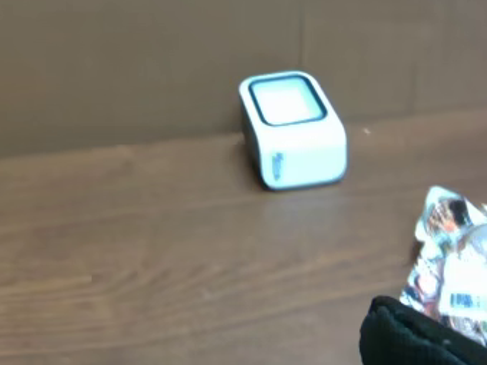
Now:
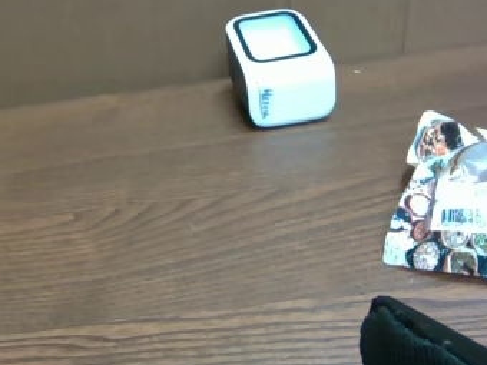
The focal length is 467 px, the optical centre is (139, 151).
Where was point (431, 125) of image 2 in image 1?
[439, 201]
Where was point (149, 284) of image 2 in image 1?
[166, 354]
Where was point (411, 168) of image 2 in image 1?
[420, 243]
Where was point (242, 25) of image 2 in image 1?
[256, 86]
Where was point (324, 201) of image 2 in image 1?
[335, 272]
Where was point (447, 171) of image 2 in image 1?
[455, 250]
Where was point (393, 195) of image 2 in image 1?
[402, 269]
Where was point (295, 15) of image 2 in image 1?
[307, 78]
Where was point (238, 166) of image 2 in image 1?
[251, 230]
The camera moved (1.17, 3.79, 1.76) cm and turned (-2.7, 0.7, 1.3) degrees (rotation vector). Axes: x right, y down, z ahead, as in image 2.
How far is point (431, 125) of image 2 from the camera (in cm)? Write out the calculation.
Match in image 1: (439, 201)
Lens distortion: small
Corrected for the turn = (439, 201) rotated by (2.7, -0.7, -1.3) degrees = (431, 172)
Shift in y = 172 - 125 = 47 px
Pixels from centre = 172 - 151 = 21 px
Depth = (focal length × move down - pixels from centre × move ahead) / shift = (467 × 3.79 - 21 × 1.76) / 47 = (1769.93 - 36.96) / 47 = 1732.97 / 47 = 36.9 cm
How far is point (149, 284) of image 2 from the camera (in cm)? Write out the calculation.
Match in image 1: (166, 354)
Lens distortion: small
Corrected for the turn = (166, 354) rotated by (2.7, -0.7, -1.3) degrees = (164, 328)
Shift in y = 328 - 284 = 44 px
Pixels from centre = 328 - 151 = 177 px
Depth = (focal length × move down - pixels from centre × move ahead) / shift = (467 × 3.79 - 177 × 1.76) / 44 = (1769.93 - 311.52) / 44 = 1458.41 / 44 = 33.1 cm
